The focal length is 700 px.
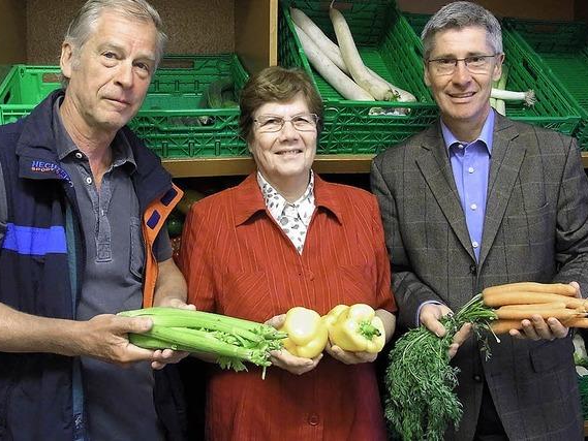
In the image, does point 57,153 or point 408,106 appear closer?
point 57,153

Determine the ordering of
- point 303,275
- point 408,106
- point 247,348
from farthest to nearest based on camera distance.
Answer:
point 408,106, point 303,275, point 247,348

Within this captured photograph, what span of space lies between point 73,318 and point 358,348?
0.62 meters

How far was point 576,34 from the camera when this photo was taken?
8.97 ft

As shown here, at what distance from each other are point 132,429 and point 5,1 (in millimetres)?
1221

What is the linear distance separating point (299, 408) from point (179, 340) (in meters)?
0.41

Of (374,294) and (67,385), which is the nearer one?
(67,385)

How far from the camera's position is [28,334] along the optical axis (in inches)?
54.2

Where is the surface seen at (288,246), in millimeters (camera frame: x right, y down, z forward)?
(-13, 64, 1721)

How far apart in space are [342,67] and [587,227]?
95cm

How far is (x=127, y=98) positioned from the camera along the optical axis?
5.11ft

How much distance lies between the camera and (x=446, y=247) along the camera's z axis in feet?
5.89

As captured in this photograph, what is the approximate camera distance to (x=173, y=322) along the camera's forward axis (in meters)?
1.45

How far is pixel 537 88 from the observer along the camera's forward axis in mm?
2303

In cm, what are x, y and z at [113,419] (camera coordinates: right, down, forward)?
(-41, 45, 158)

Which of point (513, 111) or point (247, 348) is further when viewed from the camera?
point (513, 111)

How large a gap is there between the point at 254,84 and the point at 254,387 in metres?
0.76

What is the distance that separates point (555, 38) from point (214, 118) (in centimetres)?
153

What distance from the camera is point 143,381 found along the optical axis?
1648mm

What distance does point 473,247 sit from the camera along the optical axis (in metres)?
1.78

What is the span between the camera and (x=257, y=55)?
209cm

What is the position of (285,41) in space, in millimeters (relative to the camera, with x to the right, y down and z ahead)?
(-26, -561, 2192)

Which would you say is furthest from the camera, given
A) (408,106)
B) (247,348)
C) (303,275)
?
(408,106)
